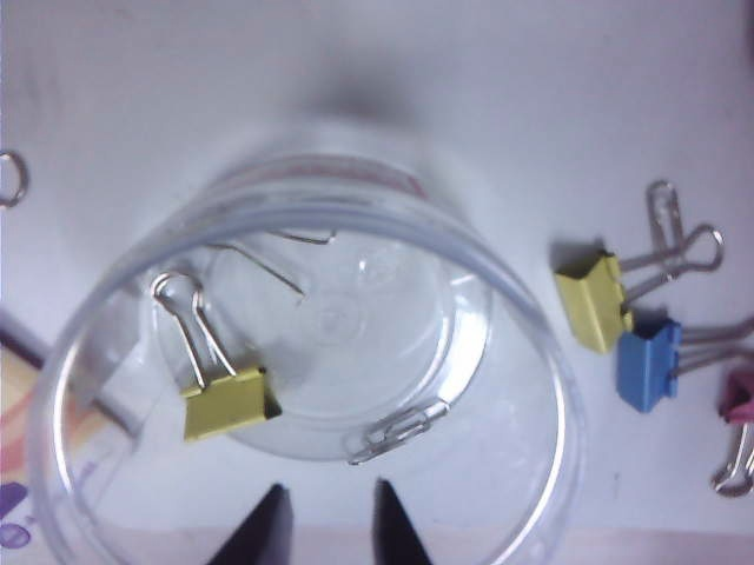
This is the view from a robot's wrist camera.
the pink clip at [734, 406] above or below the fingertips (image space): above
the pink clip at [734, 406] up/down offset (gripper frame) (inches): 1.5 down
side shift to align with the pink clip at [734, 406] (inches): 4.7 right
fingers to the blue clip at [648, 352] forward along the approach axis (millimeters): 62
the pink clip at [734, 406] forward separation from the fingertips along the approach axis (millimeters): 67
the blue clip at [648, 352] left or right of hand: right
